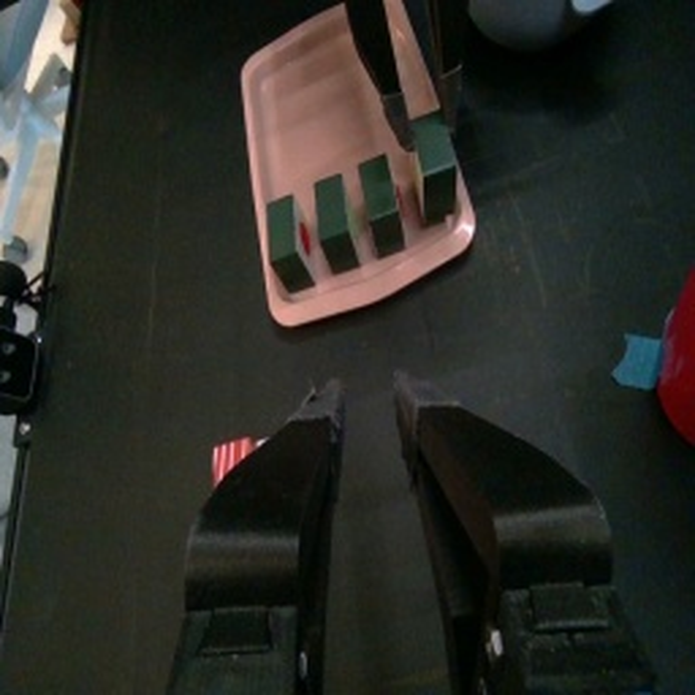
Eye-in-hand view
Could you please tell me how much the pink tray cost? I'm sorry, but the photo can't show what the tray cost.
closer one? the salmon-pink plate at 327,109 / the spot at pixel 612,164 spot at pixel 612,164
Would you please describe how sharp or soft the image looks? The image looks somewhat soft and grainy, without much fine detail.
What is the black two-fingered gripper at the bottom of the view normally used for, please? Grasping and holding objects.
